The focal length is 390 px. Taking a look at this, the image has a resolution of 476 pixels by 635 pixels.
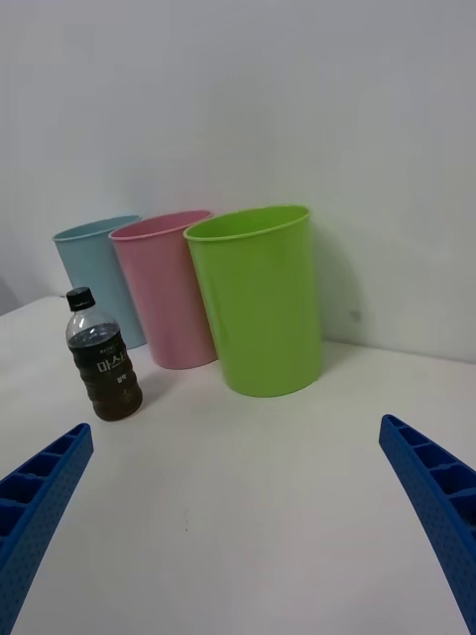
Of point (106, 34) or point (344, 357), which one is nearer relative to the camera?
point (344, 357)

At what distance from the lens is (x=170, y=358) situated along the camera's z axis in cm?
62.1

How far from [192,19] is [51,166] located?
504mm

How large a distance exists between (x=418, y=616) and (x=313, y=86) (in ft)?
1.763

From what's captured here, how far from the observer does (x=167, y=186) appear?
69.4cm

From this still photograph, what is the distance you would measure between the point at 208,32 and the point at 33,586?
0.668 metres

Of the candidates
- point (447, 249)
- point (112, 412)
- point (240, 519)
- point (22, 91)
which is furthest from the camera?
point (22, 91)

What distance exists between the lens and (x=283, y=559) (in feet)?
1.038

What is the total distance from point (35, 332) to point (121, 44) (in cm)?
62.4

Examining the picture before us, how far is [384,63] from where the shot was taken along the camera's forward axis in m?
0.425

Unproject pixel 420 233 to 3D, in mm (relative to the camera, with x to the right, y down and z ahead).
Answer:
(232, -108, 480)

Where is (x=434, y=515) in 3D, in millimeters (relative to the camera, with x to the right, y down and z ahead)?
(52, 51, 100)

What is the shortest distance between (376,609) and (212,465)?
0.667 feet

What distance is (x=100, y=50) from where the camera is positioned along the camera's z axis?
647 millimetres

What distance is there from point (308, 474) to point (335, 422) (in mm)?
84

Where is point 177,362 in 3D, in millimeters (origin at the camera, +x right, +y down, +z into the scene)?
(-90, 67, 622)

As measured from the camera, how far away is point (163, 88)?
0.607 m

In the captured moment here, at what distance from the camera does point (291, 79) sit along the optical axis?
49.0 cm

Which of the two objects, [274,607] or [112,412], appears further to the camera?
[112,412]

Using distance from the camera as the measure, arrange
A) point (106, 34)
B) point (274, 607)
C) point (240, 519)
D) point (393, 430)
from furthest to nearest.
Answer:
point (106, 34), point (240, 519), point (274, 607), point (393, 430)

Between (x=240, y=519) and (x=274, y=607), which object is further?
(x=240, y=519)

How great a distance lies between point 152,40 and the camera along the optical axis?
1.905 feet

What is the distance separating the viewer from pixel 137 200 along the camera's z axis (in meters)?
0.758
